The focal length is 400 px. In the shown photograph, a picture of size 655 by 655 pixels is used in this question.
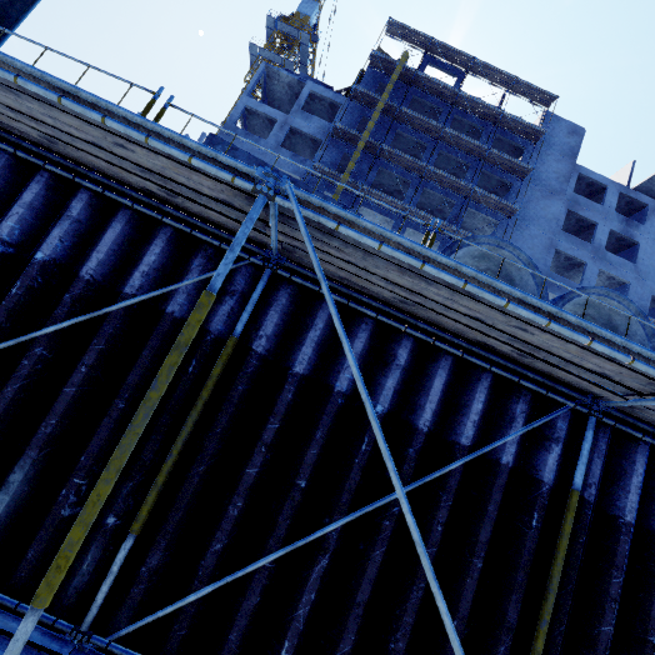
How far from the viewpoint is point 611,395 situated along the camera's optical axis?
4.11 meters

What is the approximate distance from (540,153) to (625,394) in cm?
3801

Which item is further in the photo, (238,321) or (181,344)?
(238,321)

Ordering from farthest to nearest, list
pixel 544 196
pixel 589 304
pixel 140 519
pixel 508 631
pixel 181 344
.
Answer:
pixel 544 196 > pixel 589 304 > pixel 508 631 > pixel 140 519 > pixel 181 344

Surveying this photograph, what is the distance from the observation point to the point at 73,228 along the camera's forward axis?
4466 mm

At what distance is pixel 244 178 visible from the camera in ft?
10.5

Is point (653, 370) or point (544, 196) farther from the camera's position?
point (544, 196)

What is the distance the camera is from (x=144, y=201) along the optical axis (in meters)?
4.63

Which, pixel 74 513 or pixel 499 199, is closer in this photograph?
pixel 74 513

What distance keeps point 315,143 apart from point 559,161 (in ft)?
70.2

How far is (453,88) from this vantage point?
109 feet

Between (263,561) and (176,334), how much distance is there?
2450mm

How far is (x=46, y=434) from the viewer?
3.94 m

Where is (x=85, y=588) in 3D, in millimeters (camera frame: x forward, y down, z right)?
(3703, 2387, -2210)

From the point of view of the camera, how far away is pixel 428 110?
1420 inches

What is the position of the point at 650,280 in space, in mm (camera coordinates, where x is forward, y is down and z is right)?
(33049, -3920, 27059)

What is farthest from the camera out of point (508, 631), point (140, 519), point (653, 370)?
point (508, 631)

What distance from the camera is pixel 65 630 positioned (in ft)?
11.4

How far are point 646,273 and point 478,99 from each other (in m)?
20.3

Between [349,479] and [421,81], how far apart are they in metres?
38.1

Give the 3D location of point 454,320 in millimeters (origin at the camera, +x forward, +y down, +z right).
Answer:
(4068, -70, 1302)

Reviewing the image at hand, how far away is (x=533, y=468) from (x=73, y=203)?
19.5 ft

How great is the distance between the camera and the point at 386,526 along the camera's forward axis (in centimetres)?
408
